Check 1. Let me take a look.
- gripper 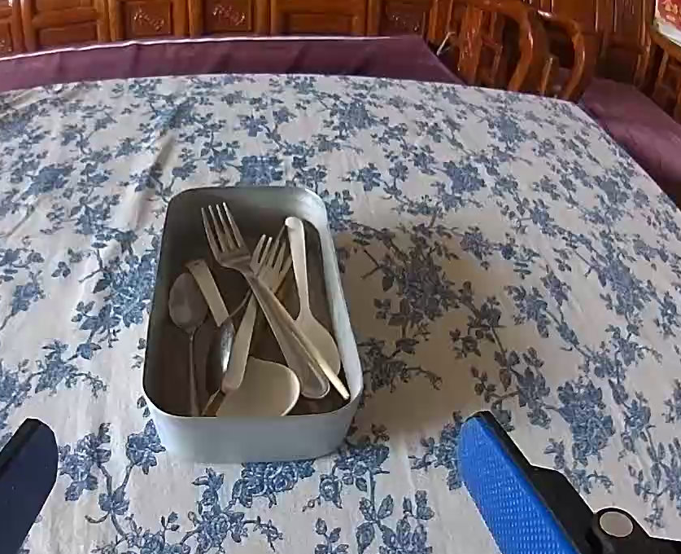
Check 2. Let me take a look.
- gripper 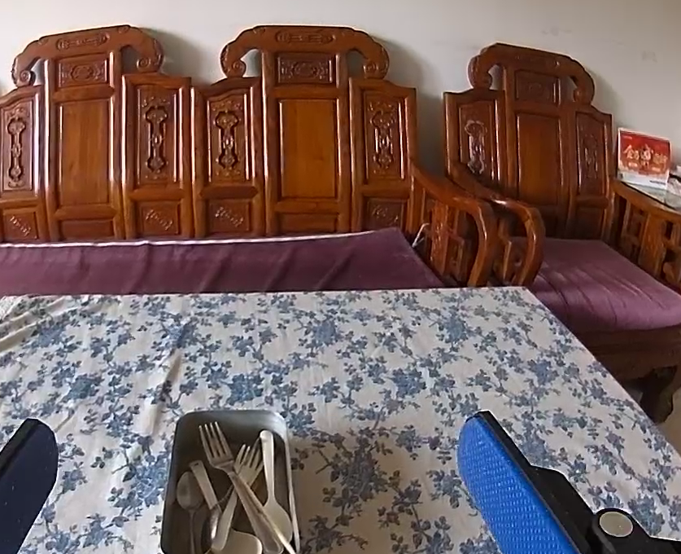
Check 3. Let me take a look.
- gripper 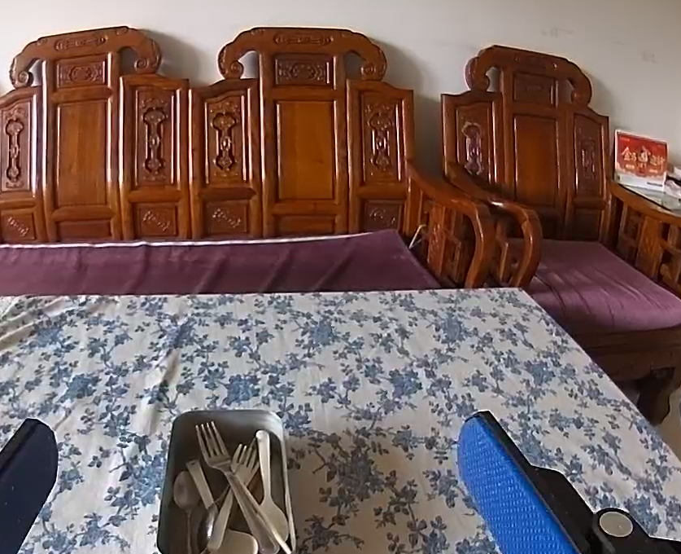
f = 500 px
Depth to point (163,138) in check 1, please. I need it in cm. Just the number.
54.3
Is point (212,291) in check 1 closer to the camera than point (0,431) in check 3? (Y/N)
Y.
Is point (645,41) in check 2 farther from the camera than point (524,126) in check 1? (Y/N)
Y.
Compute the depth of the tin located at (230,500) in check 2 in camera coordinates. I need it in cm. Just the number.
46.1
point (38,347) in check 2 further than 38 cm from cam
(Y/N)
Y.
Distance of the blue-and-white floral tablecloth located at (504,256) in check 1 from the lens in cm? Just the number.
45.8
